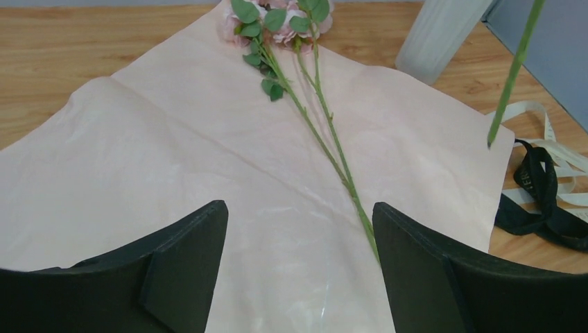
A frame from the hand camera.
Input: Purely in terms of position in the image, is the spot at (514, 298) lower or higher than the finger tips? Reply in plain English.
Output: The spot at (514, 298) is lower in the image.
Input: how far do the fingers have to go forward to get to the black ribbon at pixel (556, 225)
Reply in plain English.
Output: The forward distance from the fingertips along the gripper's axis to the black ribbon at pixel (556, 225) is 0.118 m.
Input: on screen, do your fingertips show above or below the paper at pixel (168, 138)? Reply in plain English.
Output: The fingertips appear below the paper at pixel (168, 138) in the picture.
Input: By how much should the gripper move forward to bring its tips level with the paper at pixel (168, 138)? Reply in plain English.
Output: The paper at pixel (168, 138) lies ahead of the gripper tips, along the gripper axis, by 0.190 m.
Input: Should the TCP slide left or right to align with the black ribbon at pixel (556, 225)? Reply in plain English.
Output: With the gripper as reference, the black ribbon at pixel (556, 225) sits to the right.
